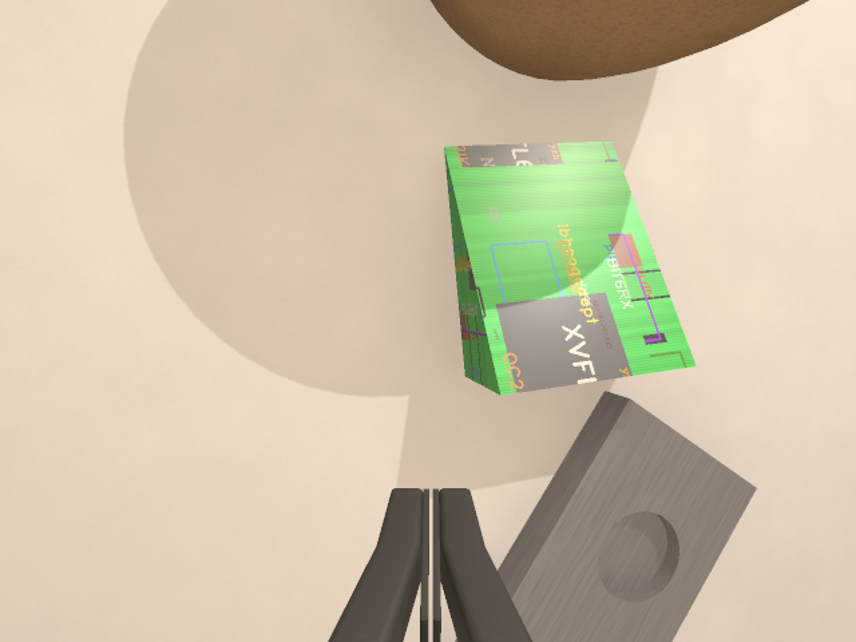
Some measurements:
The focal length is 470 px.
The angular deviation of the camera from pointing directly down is 13 deg.
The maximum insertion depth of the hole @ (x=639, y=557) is 0.007 m.
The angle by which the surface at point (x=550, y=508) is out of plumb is 0 deg.
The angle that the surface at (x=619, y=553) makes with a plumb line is 90 deg.
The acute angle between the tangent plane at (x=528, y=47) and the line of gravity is 15 deg.
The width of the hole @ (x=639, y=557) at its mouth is 0.038 m.
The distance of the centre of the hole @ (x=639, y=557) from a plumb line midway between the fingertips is 0.110 m.
